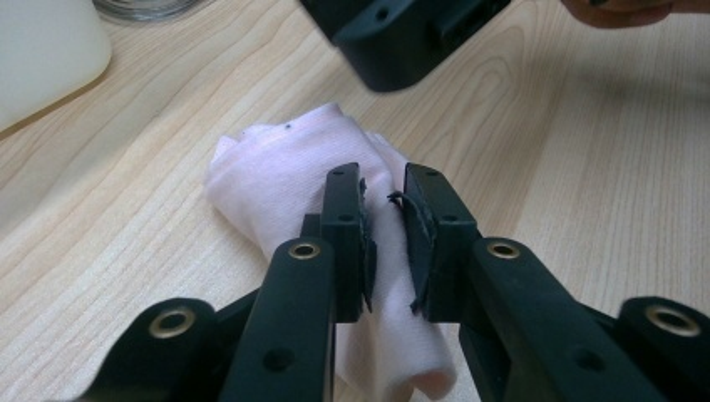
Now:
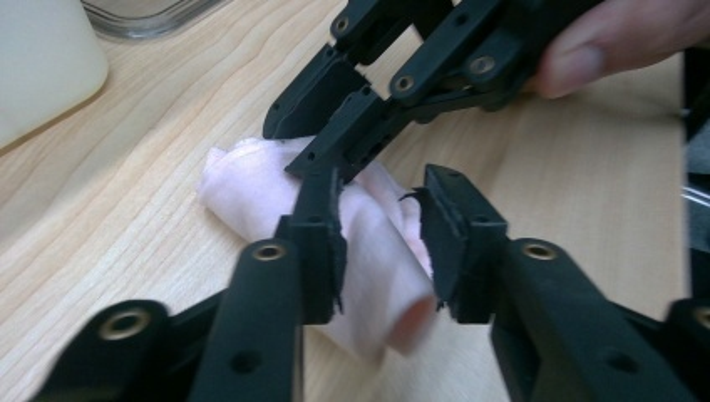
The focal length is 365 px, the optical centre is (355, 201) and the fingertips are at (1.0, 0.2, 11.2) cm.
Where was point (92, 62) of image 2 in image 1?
[95, 48]
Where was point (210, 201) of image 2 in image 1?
[217, 197]
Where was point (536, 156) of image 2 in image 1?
[578, 152]
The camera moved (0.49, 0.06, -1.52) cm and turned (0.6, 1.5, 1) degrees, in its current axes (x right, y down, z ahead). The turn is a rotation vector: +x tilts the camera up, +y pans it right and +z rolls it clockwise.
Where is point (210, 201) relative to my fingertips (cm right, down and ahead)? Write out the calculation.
Match in image 1: (217, 197)
Lens distortion: small
Without the rotation = (217, 197) rotated by (-0.6, -1.5, -1) degrees = (206, 203)
Disparity in x = 206 − 210 = -4 px, too small to triangulate
Depth ≈ 13.0 cm
Right of the camera = (x − centre x) × depth / focal length = (210 − 355) × 13.0 / 365 = -5.2 cm
Down from the camera = (y − centre y) × depth / focal length = (201 − 201) × 13.0 / 365 = 0.0 cm
Offset = (right, down, depth) − fingertips = (-5.2, 0.0, 13.0) − (1.0, 0.2, 11.2) = (-6.2, -0.2, 1.8) cm
Would the fingertips close on that exact spot? no
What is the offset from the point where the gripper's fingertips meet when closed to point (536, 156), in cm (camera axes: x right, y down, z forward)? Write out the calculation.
Match in image 1: (578, 152)
Lens distortion: small
Without the rotation = (578, 152) rotated by (-0.6, -1.5, -1) degrees = (564, 153)
Disparity in x = 564 − 536 = 28 px
Pixels from centre = 564 − 355 = 209 px
Depth = (focal length × move right − pixels from centre × move ahead) / disparity = (365 × 0.49 − 209 × (-1.52)) / 28 = (178.85 − (-317.68)) / 28 = 496.53 / 28 = 17.7 cm
Right of the camera = (x − centre x) × depth / focal length = (536 − 355) × 17.7 / 365 = 8.8 cm
Down from the camera = (y − centre y) × depth / focal length = (156 − 201) × 17.7 / 365 = -2.2 cm
Offset = (right, down, depth) − fingertips = (8.8, -2.2, 17.7) − (1.0, 0.2, 11.2) = (7.8, -2.4, 6.5) cm
Would the fingertips close on that exact spot? no
